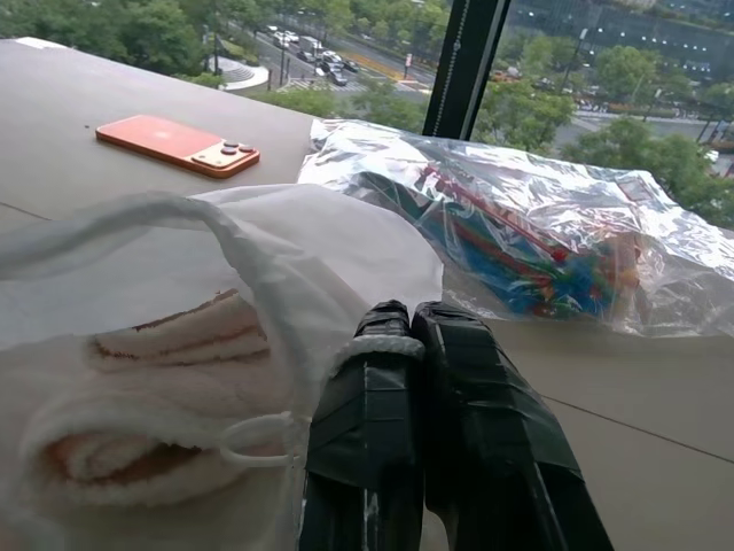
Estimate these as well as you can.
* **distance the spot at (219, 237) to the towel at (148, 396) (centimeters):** 5.8
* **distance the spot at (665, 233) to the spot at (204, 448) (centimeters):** 36.1
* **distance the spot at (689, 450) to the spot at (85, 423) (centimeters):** 28.0
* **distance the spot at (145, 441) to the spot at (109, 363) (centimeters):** 2.9
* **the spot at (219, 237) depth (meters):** 0.134
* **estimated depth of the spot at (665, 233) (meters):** 0.349
